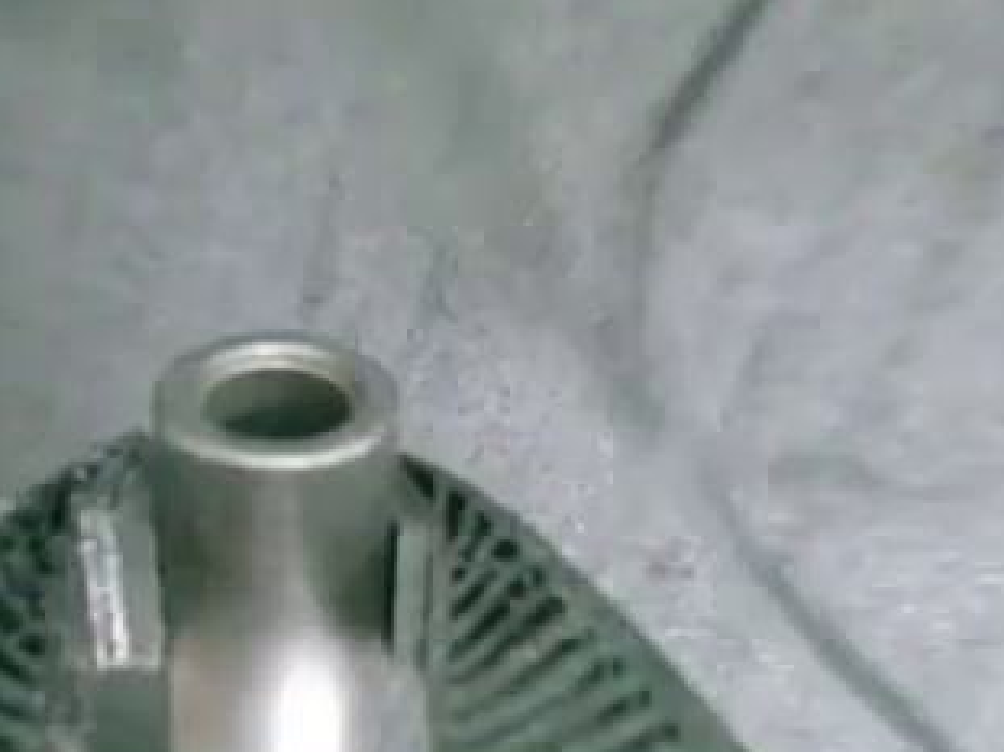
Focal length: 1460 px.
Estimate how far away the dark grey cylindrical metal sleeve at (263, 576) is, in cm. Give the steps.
Real size ≈ 1.9 cm
Edge pixels: (163, 576), (392, 576)
Size in the image = 392 − 163 = 229 px
Distance = focal length × real size / size in the image = 1460 × 1.9 / 229 = 12.1 cm
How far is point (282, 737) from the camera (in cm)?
12.5
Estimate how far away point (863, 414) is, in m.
0.215
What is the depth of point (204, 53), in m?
0.213
